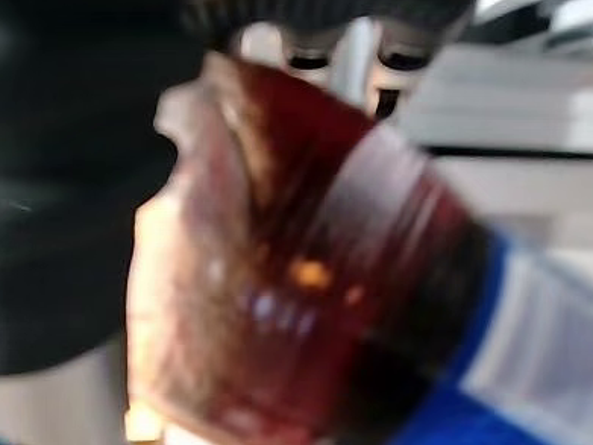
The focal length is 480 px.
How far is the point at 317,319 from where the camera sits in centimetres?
8.7

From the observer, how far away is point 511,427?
93 millimetres

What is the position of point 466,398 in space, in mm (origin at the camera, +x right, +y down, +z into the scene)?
(32, 34, 92)

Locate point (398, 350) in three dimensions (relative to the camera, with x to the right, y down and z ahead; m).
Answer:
(0.019, 0.024, 0.090)

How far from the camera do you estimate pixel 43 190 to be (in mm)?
48

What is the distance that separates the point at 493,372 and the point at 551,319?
0.055 feet

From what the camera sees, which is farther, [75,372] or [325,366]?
[325,366]

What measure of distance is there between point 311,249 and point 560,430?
0.190 ft

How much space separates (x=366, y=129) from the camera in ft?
0.33

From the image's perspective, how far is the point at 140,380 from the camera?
9.1cm

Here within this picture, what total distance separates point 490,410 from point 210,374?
5.4 centimetres

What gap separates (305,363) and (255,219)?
2.9cm

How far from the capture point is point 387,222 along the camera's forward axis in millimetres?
94

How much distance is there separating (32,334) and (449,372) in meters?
0.07

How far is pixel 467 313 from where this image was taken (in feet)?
0.31

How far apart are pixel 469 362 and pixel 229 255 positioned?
4.9 centimetres

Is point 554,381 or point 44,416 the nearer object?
point 44,416

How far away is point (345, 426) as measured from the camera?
3.59 inches

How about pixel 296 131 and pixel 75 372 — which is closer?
pixel 75 372

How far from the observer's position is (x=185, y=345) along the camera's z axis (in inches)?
3.51

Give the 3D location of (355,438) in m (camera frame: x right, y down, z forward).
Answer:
(0.012, 0.043, 0.092)
